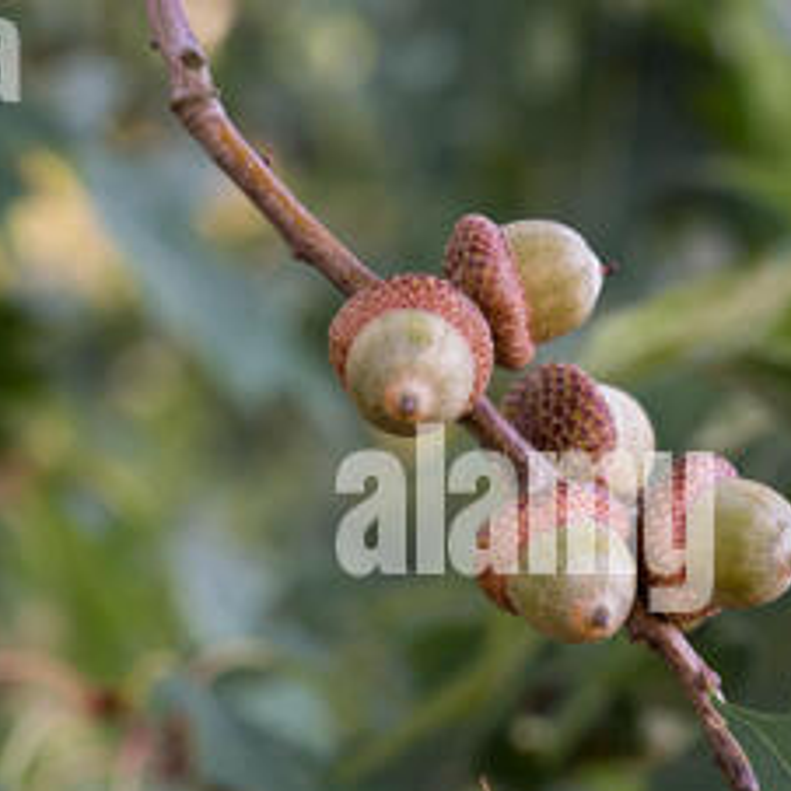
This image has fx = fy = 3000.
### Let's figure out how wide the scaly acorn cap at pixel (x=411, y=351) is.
I'd put it at 1.6cm.

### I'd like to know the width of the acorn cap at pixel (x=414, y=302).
Looks like 1.5cm.

